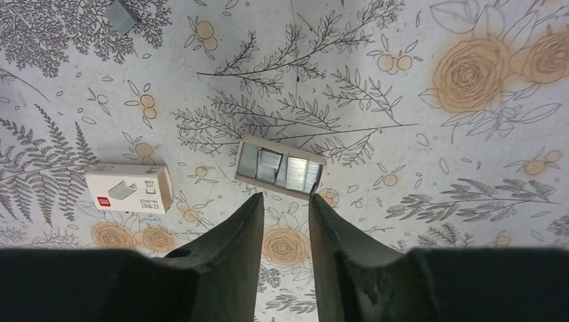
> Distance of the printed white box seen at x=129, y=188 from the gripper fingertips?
12.1 centimetres
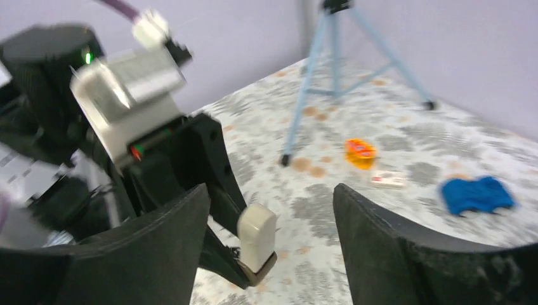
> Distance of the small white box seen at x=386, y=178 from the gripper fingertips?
40.0 centimetres
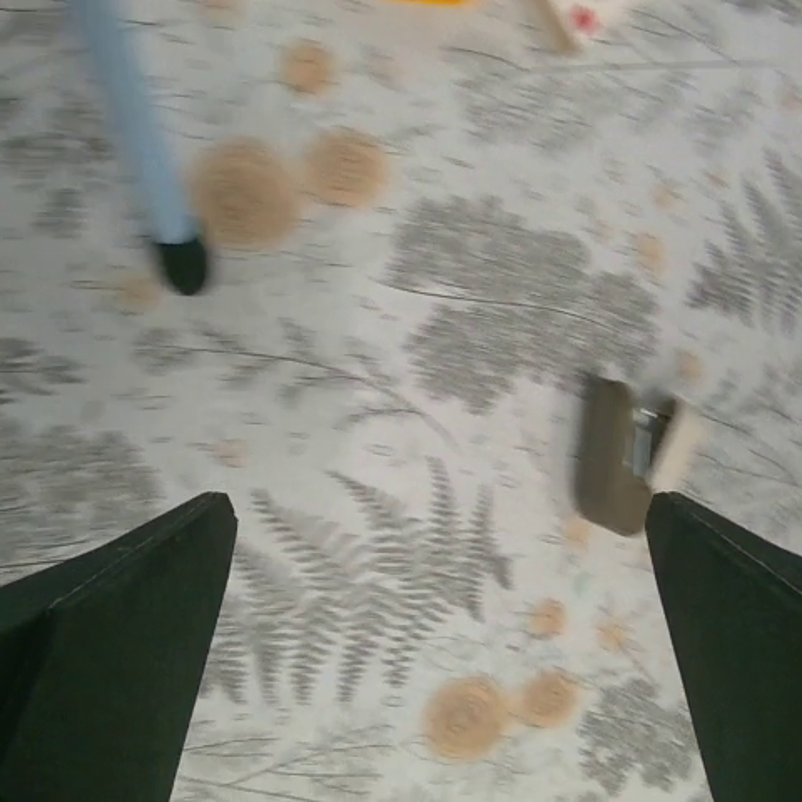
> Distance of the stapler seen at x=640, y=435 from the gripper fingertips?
18.5 centimetres
